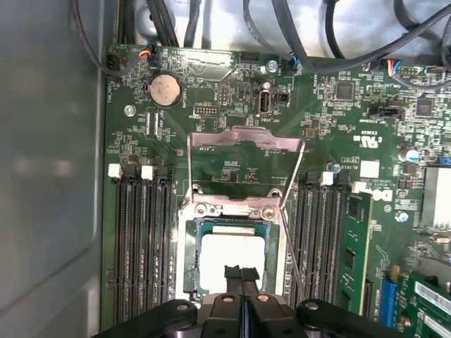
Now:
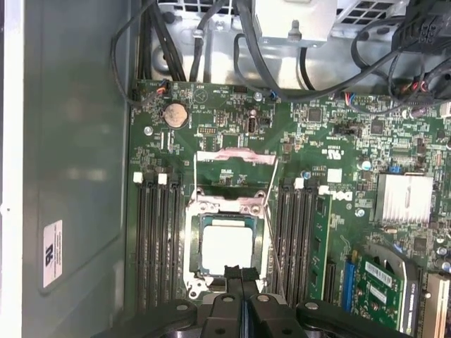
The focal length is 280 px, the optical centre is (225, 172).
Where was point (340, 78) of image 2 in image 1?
[374, 46]
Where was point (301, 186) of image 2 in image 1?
[330, 183]
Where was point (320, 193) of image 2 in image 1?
[355, 191]
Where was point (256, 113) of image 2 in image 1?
[271, 86]
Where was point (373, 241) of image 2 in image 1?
[417, 252]
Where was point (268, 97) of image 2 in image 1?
[285, 66]
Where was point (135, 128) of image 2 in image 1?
[113, 107]
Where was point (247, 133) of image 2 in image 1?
[258, 114]
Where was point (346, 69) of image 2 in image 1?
[384, 33]
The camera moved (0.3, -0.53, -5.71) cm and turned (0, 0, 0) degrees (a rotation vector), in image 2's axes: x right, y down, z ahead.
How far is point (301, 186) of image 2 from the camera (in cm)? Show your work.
Same point in image 1: (330, 183)
Lens distortion: small
Without the rotation = (330, 183) rotated by (0, 0, 0) degrees = (330, 183)
Parallax in x = 330 - 301 = 29 px
Pixels from centre = 330 - 225 = 105 px
Depth = (focal length * move right - pixels from centre * move ahead) / parallax = (280 * 0.3 - 105 * (-5.71)) / 29 = (84 - (-599.55)) / 29 = 683.55 / 29 = 23.6 cm
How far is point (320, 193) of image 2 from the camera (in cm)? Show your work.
Same point in image 1: (355, 191)
Lens distortion: small
Without the rotation = (355, 191) rotated by (0, 0, 0) degrees = (355, 191)
Parallax in x = 355 - 320 = 35 px
Pixels from centre = 355 - 225 = 130 px
Depth = (focal length * move right - pixels from centre * move ahead) / parallax = (280 * 0.3 - 130 * (-5.71)) / 35 = (84 - (-742.3)) / 35 = 826.3 / 35 = 23.6 cm
